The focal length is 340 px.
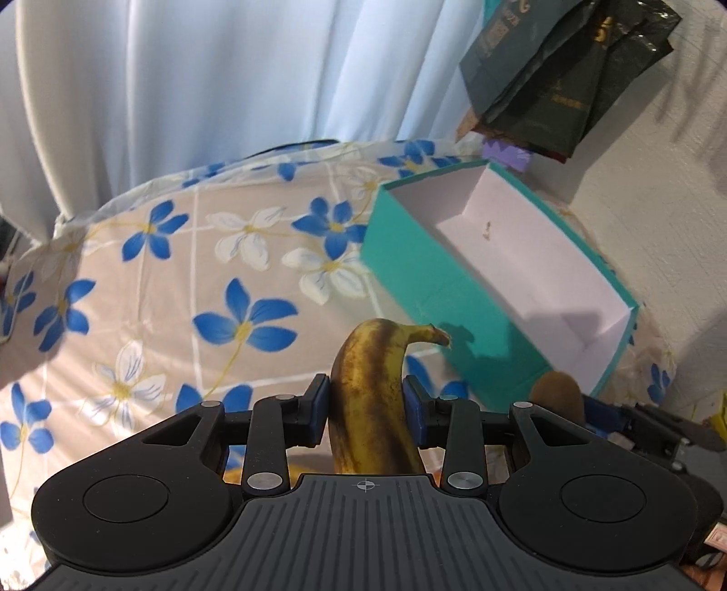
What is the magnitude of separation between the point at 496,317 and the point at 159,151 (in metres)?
0.517

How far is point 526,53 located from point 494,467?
48.2 cm

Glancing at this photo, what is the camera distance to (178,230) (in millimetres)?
389

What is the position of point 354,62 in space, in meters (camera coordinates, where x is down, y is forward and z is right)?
(-0.393, 0.465, -0.016)

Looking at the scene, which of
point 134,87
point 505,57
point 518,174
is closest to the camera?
point 134,87

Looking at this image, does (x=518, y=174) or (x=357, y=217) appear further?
(x=518, y=174)

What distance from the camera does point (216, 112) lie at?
0.435 m

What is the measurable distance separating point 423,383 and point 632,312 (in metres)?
0.280

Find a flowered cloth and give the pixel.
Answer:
(182, 296)

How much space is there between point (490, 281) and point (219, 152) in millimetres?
474

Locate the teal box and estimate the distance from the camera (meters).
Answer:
(423, 291), 0.343 meters

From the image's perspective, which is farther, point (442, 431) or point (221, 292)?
point (221, 292)

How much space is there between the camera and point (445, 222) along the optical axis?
1.603ft

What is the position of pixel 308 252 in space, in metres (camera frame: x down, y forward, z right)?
(-0.056, 0.402, -0.066)

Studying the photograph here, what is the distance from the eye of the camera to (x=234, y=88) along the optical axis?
1.369 ft

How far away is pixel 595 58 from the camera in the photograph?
0.277 m

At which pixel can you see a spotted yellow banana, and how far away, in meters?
(370,400), 0.118 meters

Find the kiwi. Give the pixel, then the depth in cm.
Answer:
(557, 398), 17.7 cm

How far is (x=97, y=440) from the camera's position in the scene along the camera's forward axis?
23.1 centimetres

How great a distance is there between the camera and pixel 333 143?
1.830 feet

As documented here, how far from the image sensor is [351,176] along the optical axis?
503mm
